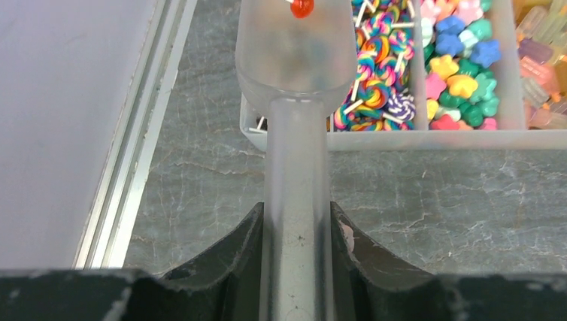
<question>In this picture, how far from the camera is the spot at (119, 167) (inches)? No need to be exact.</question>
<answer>15 in</answer>
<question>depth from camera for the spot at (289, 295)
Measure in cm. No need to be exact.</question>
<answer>11 cm</answer>
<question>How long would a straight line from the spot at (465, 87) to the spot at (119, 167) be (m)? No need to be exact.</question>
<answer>0.35 m</answer>
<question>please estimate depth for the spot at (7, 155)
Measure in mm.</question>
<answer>279 mm</answer>
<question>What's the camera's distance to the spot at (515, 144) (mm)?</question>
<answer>264 mm</answer>
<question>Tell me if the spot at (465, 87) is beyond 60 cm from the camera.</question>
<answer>no</answer>
